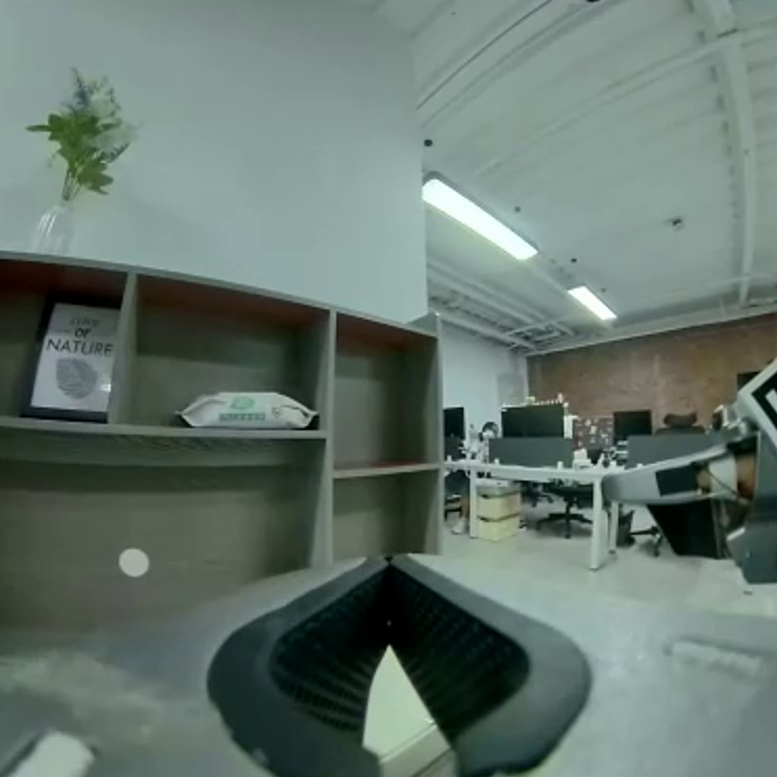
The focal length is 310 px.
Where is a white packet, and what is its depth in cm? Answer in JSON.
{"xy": [247, 408], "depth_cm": 44.8}
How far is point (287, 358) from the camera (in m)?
0.605
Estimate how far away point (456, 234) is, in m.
2.742
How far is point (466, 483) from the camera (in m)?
3.426
